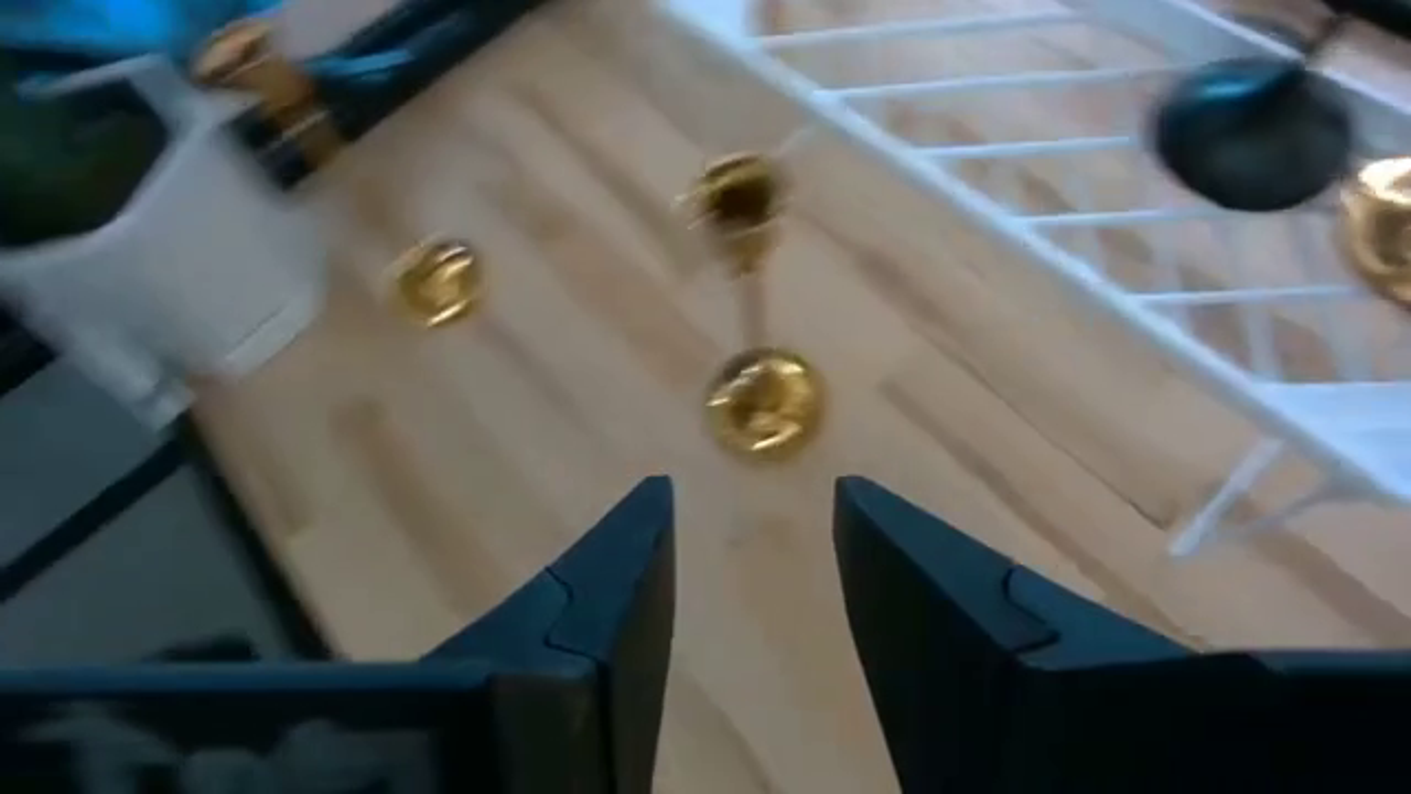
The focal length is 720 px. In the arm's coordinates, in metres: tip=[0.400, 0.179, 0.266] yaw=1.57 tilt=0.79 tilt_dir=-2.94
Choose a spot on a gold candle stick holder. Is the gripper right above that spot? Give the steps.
Gold candle stick holder: at (1374, 230)
Where the gripper would land: (834, 648)
Gap right in the picture ≈ 0.198 m
Gap up in the picture ≈ 0.123 m
Picture right, in the arm's axes = (cos(yaw), sin(yaw)) = (cos(1.57), sin(1.57)) = (0.001, 1.000)
Picture up, in the arm's axes = (-sin(yaw), cos(yaw)) = (-1.000, 0.001)
Move = gap right × picture right + gap up × picture up = 0.198 × (0.001, 1.000) + 0.123 × (-1.000, 0.001) = (-0.123, 0.198) m
New position = tip + move = (0.400, 0.179) + (-0.123, 0.198) = (0.277, 0.377) m
Distance to move = √((-0.123)² + 0.198²) = 0.233 m
Lined up (within 0.02 m)? 0.233 ≥ 0.02, so no
